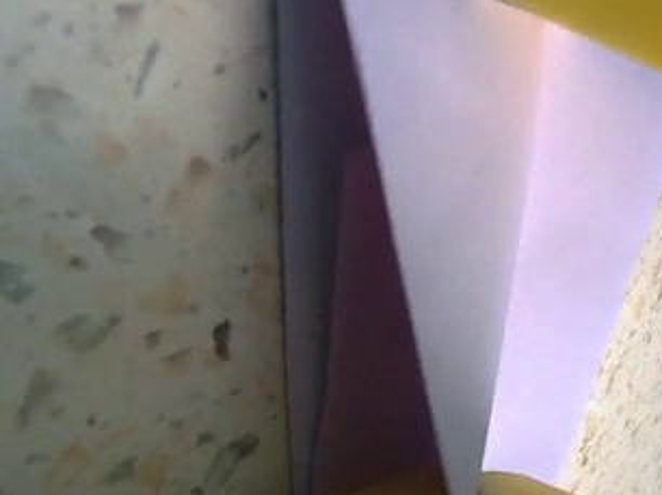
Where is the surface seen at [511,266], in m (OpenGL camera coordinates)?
(0.021, -0.002, -0.094)

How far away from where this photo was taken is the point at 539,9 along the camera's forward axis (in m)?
0.07

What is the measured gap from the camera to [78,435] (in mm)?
62

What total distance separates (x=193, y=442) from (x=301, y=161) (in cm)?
2.4

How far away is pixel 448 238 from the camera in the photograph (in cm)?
8.2

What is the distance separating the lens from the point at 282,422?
0.08 m

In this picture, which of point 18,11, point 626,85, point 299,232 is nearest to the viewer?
point 18,11

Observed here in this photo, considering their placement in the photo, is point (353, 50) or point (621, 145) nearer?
point (353, 50)

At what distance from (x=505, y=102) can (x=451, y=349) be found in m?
0.03

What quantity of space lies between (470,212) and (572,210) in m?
0.03

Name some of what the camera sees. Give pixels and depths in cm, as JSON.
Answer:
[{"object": "paper", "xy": [429, 76], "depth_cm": 7.5}]

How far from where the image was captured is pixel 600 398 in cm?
15.5

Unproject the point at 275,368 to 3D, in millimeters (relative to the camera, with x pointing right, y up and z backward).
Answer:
(-5, -11, -76)

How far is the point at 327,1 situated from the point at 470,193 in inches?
1.04

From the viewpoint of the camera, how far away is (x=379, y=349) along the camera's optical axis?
85 mm

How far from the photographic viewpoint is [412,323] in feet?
0.28

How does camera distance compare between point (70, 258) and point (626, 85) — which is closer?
point (70, 258)

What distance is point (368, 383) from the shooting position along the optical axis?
0.280 ft
